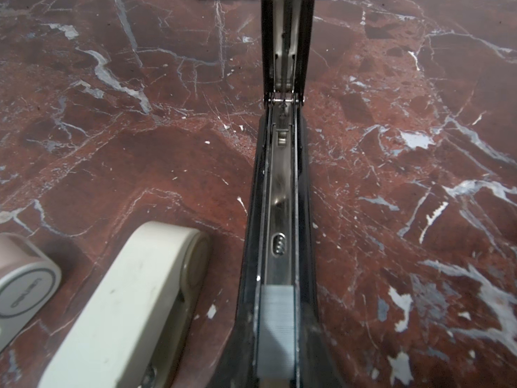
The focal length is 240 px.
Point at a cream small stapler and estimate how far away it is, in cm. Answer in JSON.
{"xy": [120, 348], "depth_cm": 7.2}
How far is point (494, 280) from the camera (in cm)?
11.5
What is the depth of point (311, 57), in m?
0.214
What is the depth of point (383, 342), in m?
0.103
